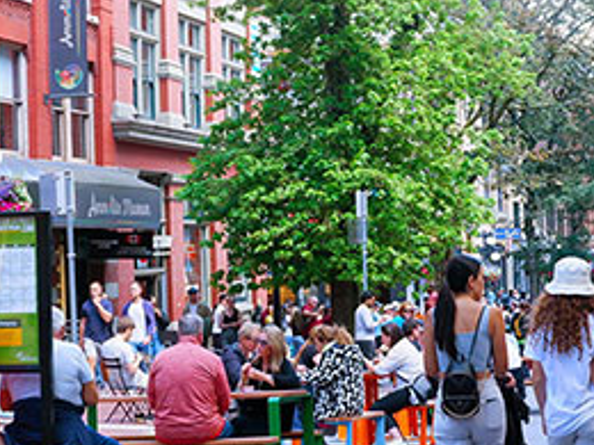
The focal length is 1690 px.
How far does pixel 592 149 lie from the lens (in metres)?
54.7

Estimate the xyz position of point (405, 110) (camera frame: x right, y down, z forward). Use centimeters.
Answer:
(184, -190, 2870)

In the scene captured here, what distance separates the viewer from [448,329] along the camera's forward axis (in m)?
9.38

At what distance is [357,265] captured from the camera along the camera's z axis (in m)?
29.0

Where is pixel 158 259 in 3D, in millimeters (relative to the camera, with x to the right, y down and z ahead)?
(-3290, 870, 40222)

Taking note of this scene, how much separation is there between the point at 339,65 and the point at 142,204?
7648 mm

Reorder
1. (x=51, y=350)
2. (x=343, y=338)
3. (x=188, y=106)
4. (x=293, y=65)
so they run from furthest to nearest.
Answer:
(x=188, y=106)
(x=293, y=65)
(x=343, y=338)
(x=51, y=350)

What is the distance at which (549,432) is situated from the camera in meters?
9.30

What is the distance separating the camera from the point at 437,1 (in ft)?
96.7

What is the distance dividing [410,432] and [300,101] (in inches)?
445

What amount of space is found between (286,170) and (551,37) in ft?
50.4

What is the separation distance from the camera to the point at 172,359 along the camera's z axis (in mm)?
13390

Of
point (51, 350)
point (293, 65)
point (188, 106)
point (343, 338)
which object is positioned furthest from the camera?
point (188, 106)

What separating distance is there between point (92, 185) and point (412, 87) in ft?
23.3

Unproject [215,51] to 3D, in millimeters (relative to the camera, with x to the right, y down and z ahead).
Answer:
(-2074, -4383, 43231)

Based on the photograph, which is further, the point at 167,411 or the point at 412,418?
the point at 412,418

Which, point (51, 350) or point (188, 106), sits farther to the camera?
point (188, 106)

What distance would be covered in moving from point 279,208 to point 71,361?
16904 millimetres

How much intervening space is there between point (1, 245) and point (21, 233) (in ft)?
0.60

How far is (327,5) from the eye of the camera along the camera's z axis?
28.0m

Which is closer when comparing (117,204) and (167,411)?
(167,411)

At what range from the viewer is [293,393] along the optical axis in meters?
14.0

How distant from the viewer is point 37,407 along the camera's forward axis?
11859 mm
